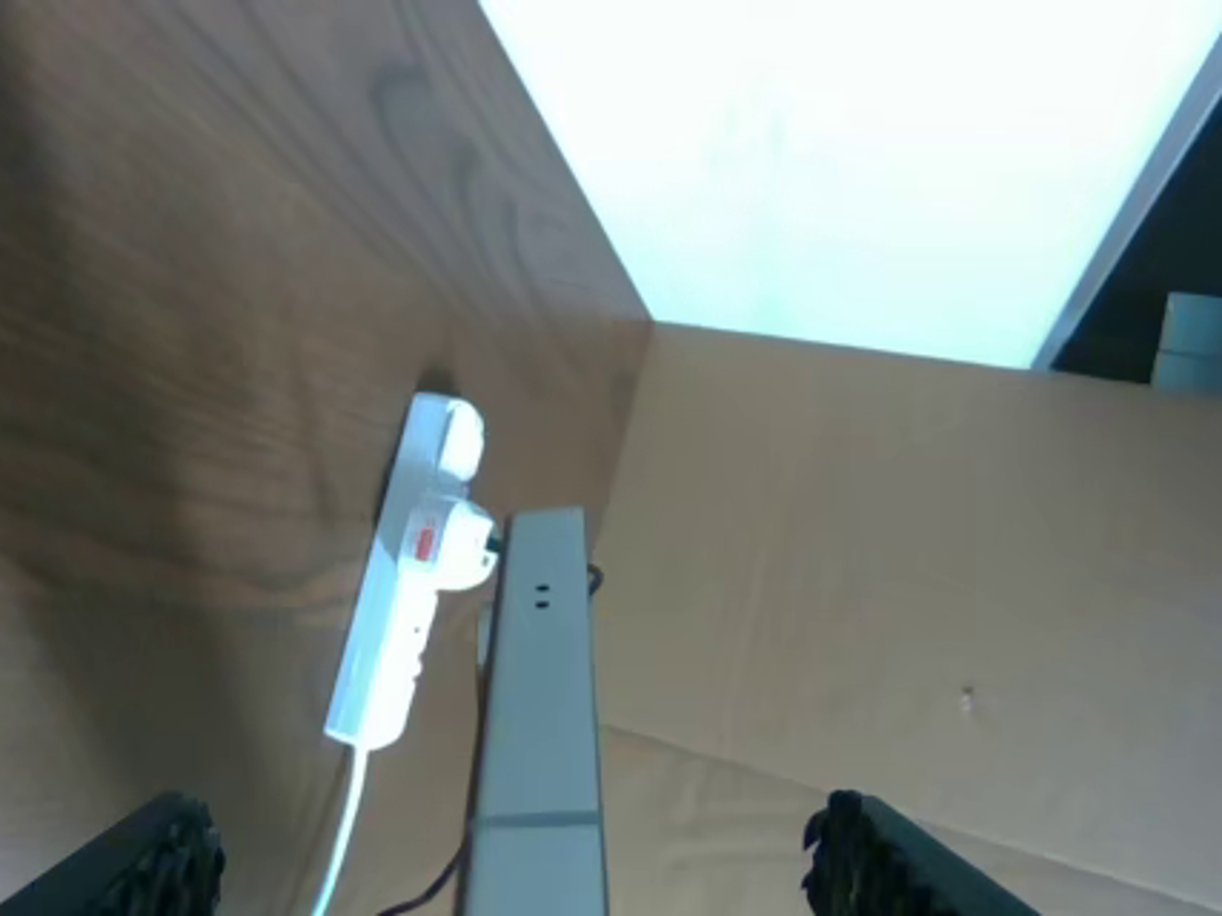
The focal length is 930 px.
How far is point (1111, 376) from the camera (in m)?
0.813
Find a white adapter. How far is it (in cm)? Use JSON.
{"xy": [433, 556], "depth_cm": 50.1}
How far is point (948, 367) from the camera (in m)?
0.850
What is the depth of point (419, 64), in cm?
47.1
